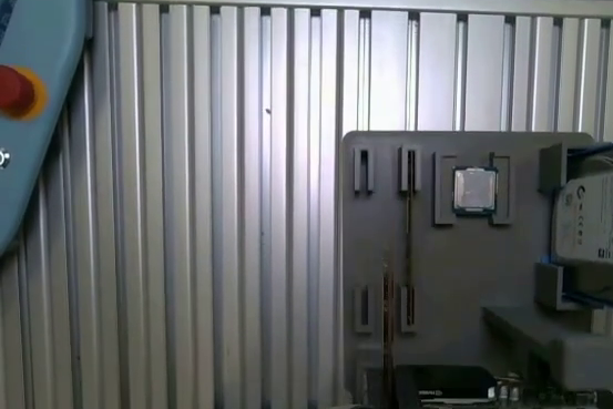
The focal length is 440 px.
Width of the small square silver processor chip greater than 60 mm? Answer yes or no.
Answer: No
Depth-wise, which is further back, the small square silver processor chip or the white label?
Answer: small square silver processor chip
